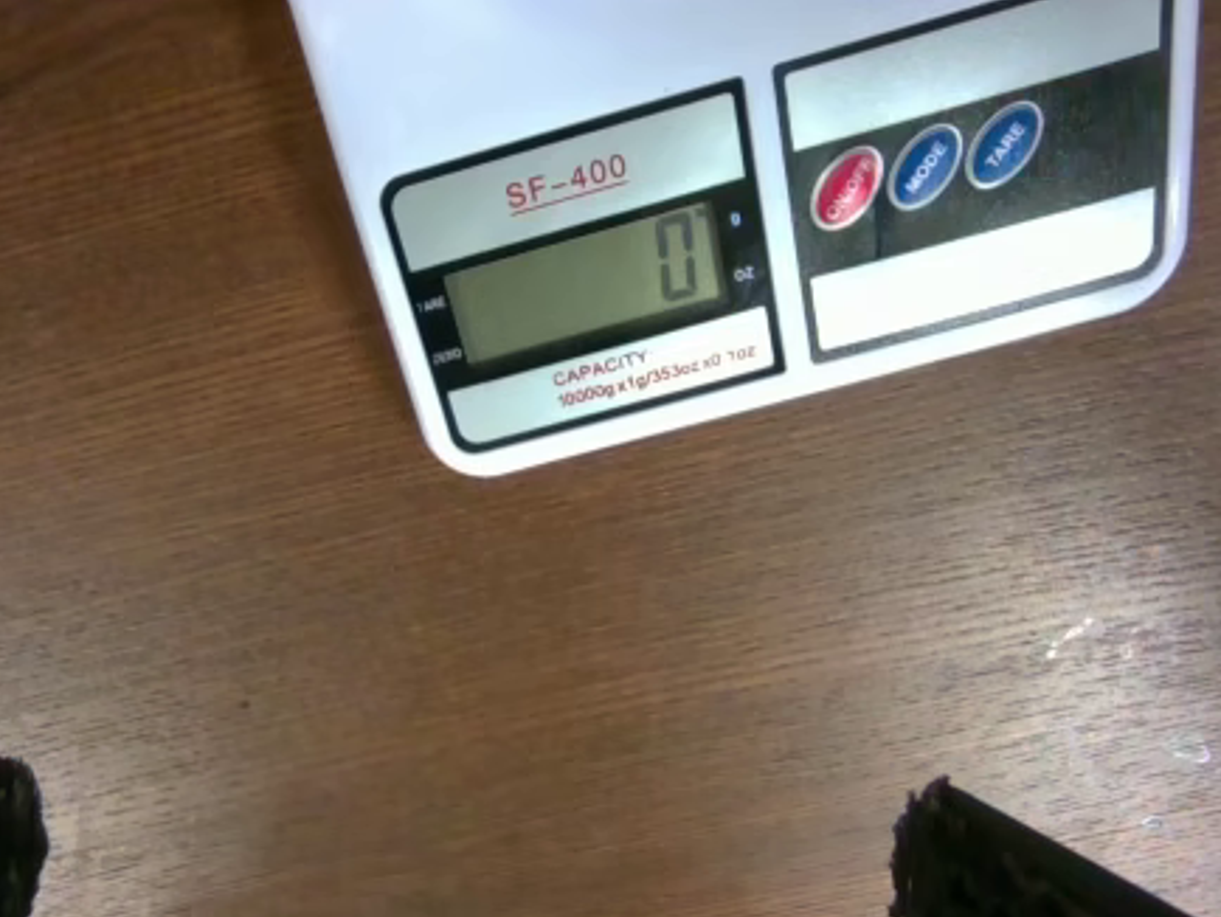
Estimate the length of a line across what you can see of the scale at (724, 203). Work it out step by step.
Real size: about 15.7 cm
Edge pixels: (361, 236), (1185, 236)
Size in the image = 1185 - 361 = 824 px
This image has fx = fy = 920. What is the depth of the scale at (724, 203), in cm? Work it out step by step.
Depth = focal length * real size / size in the image = 920 * 15.7 / 824 = 17.5 cm
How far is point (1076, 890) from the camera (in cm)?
7.2
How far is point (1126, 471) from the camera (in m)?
0.203
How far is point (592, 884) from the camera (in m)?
0.238
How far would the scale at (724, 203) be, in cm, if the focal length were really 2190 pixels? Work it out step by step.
Depth = focal length * real size / size in the image = 2190 * 15.7 / 824 = 41.7 cm
